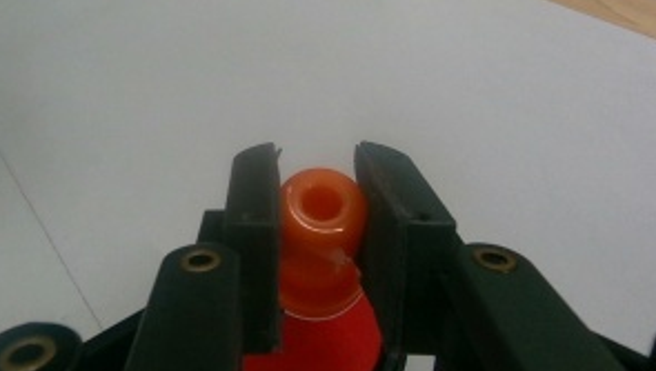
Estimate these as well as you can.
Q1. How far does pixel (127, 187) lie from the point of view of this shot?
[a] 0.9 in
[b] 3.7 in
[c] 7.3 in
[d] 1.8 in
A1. c

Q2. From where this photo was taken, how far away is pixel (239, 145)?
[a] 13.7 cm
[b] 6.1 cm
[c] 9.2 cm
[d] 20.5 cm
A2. d

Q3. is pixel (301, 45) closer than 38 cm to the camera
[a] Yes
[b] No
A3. a

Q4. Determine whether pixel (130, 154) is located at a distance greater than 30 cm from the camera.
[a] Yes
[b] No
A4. b

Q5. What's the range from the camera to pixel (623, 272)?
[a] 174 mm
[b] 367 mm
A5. a

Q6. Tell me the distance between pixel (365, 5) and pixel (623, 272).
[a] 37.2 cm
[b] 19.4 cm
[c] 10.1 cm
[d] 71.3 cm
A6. b

